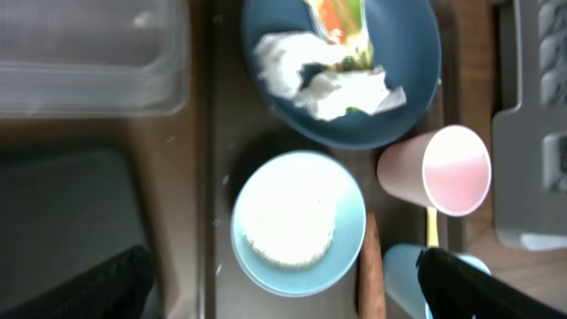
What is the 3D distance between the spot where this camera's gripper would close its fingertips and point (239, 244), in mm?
157

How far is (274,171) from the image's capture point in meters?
0.251

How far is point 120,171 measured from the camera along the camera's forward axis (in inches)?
9.74

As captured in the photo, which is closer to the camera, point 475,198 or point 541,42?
point 475,198

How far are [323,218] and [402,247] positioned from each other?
3.65 inches

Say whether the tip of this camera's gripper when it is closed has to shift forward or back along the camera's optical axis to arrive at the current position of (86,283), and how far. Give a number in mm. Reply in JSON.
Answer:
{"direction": "back", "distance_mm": 29}

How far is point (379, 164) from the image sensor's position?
317 millimetres

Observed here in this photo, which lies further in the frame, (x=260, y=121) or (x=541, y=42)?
(x=541, y=42)

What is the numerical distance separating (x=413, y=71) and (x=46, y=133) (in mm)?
337

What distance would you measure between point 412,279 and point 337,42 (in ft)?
0.765

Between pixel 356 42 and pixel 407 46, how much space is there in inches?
2.21

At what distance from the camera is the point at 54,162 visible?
0.766 feet

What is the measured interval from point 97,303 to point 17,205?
229 millimetres

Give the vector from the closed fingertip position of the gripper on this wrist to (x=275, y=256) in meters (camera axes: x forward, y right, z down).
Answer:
(0.175, -0.008, 0.057)

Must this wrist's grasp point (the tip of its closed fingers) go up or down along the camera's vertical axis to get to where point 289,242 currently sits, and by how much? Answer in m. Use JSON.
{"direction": "down", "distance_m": 0.045}

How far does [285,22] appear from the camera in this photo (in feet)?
0.950

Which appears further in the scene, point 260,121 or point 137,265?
point 260,121

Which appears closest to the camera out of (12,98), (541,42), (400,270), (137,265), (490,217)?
(137,265)

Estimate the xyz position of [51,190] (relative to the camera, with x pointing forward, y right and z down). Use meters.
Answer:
(0.232, -0.191, 0.024)

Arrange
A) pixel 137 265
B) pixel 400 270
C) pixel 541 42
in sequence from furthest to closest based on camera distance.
1. pixel 541 42
2. pixel 400 270
3. pixel 137 265

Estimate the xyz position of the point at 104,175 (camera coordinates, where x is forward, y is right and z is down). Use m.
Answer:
(0.244, -0.155, 0.013)

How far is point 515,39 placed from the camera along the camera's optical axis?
348 mm

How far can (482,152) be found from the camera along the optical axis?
0.252 m

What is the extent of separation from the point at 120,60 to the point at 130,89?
27mm

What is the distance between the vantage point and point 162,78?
25.8 centimetres

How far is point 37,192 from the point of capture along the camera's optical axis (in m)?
0.230

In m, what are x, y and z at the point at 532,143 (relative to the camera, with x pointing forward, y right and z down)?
(0.328, 0.284, -0.020)
